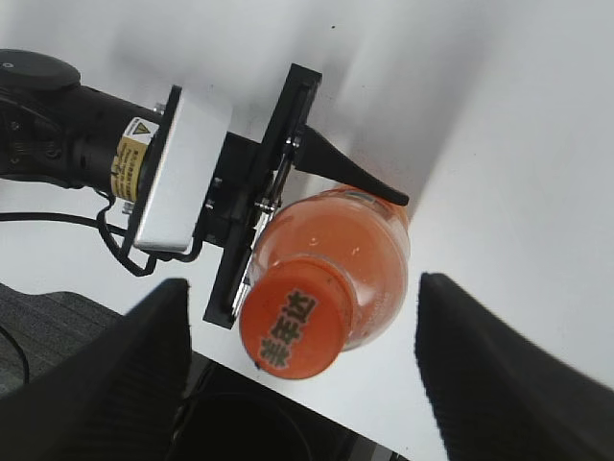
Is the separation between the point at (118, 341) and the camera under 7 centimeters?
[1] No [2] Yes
[1]
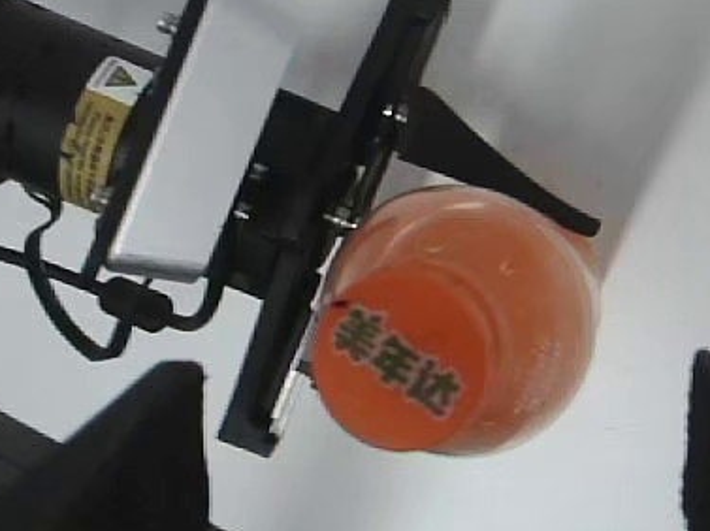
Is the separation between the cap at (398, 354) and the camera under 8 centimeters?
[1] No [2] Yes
[1]
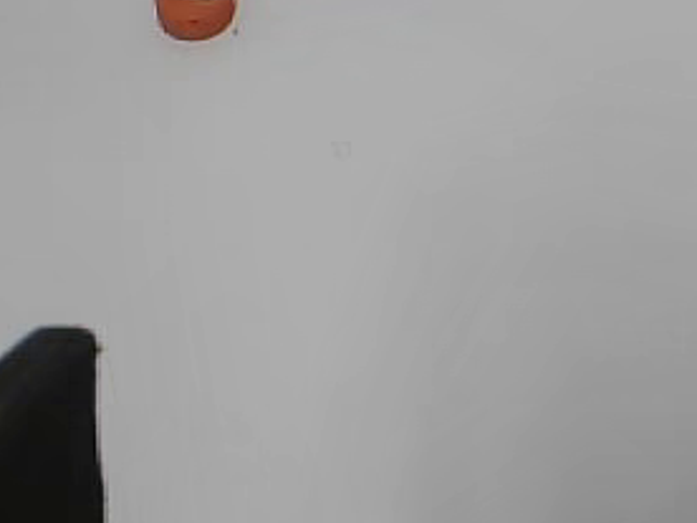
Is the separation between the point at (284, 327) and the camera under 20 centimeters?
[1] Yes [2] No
[2]
